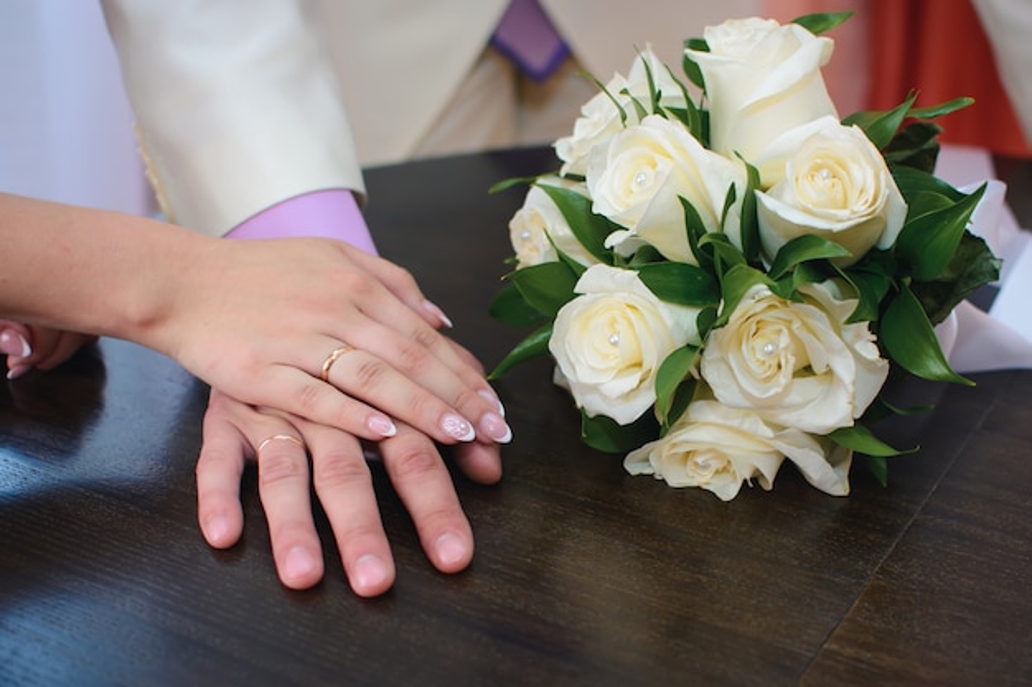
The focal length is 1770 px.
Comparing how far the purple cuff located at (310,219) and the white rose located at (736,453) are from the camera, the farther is the purple cuff.
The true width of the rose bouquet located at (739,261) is 205 mm.
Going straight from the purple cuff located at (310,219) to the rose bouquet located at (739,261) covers 346 mm.
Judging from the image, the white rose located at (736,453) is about 98 mm long.
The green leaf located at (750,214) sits 780 mm from the camera.
